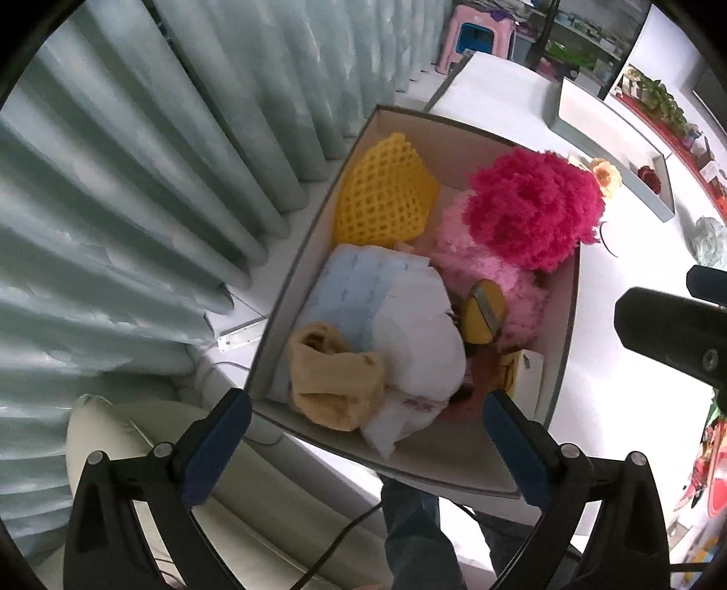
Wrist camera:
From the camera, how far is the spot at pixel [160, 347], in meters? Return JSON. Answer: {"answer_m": 0.685}
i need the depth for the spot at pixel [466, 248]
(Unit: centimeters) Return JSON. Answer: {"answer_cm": 20.5}
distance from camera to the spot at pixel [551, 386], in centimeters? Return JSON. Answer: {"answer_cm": 15.2}
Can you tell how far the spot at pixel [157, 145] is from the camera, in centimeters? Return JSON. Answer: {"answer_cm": 33.0}
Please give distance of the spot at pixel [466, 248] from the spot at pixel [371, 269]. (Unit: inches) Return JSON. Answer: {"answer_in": 3.1}
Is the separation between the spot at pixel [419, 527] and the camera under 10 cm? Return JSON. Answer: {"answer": false}
